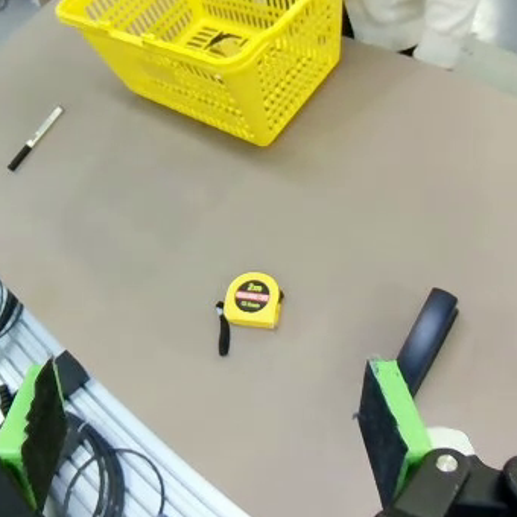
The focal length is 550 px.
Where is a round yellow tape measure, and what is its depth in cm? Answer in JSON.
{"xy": [254, 295], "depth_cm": 58.4}
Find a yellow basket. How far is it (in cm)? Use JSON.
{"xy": [213, 17], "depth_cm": 89.2}
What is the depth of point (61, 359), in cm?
78.7
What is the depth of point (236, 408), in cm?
54.3
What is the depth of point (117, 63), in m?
0.77
